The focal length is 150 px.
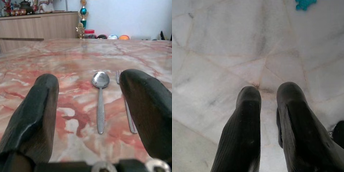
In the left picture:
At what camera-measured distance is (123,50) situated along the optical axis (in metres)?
0.646

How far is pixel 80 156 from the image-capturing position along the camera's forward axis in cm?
18.0

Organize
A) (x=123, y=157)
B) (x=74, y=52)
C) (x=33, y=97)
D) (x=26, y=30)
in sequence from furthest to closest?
1. (x=26, y=30)
2. (x=74, y=52)
3. (x=123, y=157)
4. (x=33, y=97)

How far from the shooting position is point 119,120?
9.33 inches

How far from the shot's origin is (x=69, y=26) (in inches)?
54.74

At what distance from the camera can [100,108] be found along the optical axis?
0.264m

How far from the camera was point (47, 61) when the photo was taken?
53.4cm

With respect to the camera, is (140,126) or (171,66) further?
(171,66)

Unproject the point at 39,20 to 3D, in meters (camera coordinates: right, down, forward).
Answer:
(-0.350, -0.490, 1.044)

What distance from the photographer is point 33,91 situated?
0.069m

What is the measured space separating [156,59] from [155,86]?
1.642ft

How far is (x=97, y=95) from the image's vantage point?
1.010 feet

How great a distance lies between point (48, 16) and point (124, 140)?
3.724 ft

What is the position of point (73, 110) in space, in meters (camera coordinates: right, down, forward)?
(-0.023, 0.045, 0.260)

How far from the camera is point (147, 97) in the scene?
71mm

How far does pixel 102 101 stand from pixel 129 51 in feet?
1.379

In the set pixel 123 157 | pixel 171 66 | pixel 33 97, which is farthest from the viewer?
pixel 171 66

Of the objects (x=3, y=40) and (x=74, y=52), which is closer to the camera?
(x=74, y=52)

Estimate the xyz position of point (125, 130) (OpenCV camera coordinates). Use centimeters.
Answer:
(5.8, 6.6, 21.8)

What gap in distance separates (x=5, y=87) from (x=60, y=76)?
0.144m

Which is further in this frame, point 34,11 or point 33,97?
point 34,11

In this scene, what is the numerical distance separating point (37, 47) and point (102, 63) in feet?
1.446

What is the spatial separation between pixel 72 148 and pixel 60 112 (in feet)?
0.259
